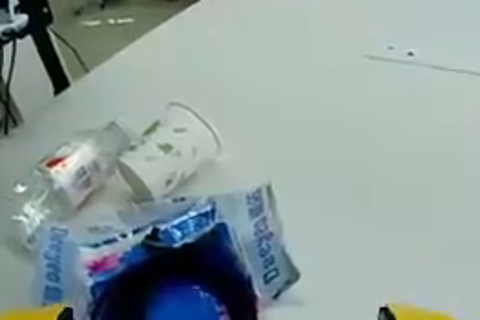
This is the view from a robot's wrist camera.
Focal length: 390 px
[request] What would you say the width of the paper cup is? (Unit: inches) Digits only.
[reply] 2.3
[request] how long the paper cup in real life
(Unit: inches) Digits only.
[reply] 3.8
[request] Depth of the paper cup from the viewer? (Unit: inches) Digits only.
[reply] 13.5
